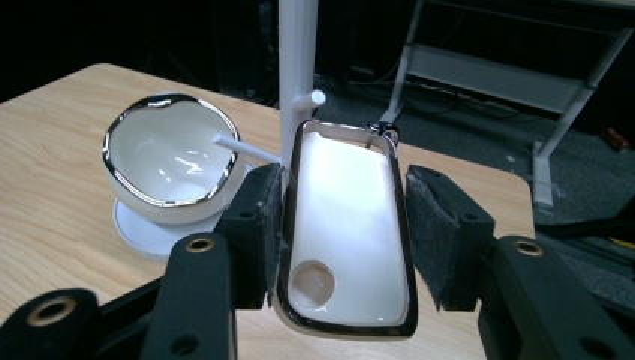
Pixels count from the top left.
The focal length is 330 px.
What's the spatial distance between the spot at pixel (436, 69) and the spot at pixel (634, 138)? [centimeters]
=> about 109.0 cm
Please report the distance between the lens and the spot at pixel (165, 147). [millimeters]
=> about 363 mm
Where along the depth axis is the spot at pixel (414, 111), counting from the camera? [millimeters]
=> about 1792 mm
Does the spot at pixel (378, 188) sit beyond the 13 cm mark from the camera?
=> no
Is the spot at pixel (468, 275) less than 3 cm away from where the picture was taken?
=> no
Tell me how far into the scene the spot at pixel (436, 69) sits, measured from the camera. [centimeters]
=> about 151.8 cm
